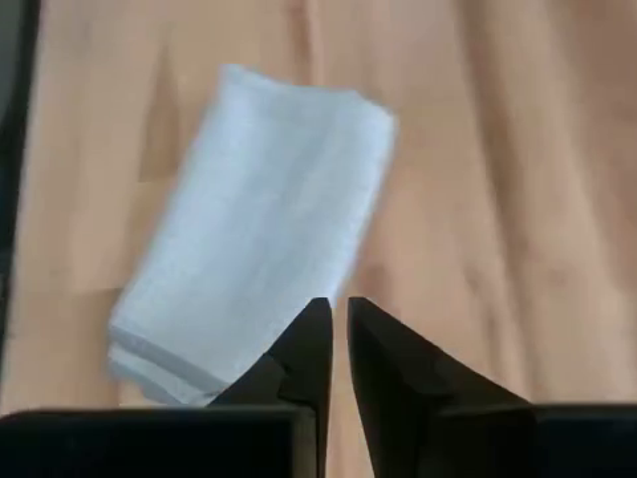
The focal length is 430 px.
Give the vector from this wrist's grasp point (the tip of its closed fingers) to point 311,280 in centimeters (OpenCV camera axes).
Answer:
(-1.0, 0.3, 11.0)

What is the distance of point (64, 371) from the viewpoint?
0.277 meters

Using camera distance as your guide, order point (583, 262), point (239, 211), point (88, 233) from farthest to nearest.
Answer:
point (88, 233)
point (239, 211)
point (583, 262)

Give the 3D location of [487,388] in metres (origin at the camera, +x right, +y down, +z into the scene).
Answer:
(0.024, 0.022, 0.063)

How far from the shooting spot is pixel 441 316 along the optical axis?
0.219 meters

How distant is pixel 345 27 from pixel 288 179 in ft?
0.378

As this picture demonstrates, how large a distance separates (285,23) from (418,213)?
0.166 m

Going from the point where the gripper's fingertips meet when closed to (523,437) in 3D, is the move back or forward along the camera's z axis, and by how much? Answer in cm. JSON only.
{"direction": "back", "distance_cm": 7.2}

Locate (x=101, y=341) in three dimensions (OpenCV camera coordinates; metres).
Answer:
(-0.143, 0.068, 0.275)

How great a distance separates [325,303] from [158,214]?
0.219 metres

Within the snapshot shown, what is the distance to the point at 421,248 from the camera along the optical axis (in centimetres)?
23.0

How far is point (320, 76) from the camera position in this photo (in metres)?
0.277

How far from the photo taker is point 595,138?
0.219 meters

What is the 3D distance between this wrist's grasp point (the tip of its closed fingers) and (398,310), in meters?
0.123

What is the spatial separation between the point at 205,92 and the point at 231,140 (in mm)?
69

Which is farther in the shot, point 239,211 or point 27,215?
point 27,215

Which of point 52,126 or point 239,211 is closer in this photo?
point 239,211

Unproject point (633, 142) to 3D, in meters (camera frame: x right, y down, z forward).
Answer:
(0.153, -0.047, 0.213)

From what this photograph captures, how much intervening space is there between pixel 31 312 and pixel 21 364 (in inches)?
1.41

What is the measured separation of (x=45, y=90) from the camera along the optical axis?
0.353 metres

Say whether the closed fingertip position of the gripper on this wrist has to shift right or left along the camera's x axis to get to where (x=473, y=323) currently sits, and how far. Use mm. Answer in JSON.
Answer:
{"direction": "right", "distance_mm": 70}

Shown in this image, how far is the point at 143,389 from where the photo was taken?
0.813ft

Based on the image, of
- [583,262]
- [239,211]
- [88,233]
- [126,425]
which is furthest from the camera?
[88,233]

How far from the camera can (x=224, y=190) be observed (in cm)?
25.4

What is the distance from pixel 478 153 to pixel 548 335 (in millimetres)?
98

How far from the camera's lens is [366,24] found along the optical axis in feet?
0.902
